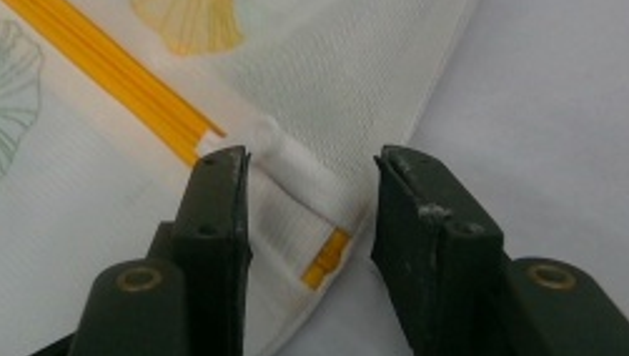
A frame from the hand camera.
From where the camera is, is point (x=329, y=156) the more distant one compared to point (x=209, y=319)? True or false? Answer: True.
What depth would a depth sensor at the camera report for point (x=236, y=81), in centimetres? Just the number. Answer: 11.2
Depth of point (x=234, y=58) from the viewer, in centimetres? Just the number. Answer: 11.5
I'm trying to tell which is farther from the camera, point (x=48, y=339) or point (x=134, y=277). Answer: point (x=48, y=339)
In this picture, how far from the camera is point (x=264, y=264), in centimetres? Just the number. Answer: 9.7
